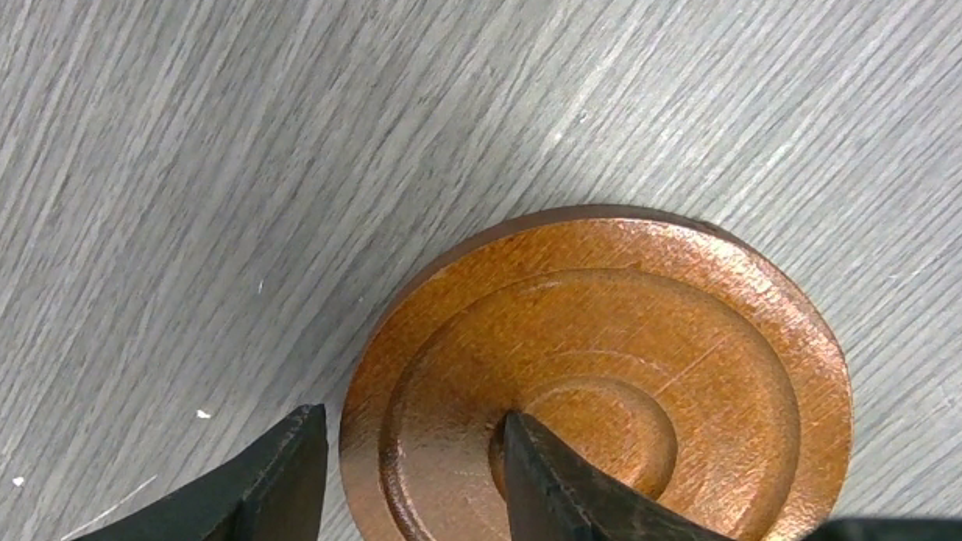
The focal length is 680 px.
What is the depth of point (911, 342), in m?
0.142
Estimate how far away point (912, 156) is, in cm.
12.7
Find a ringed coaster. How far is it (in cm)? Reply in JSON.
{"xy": [601, 318], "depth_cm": 13.7}
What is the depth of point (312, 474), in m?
0.131
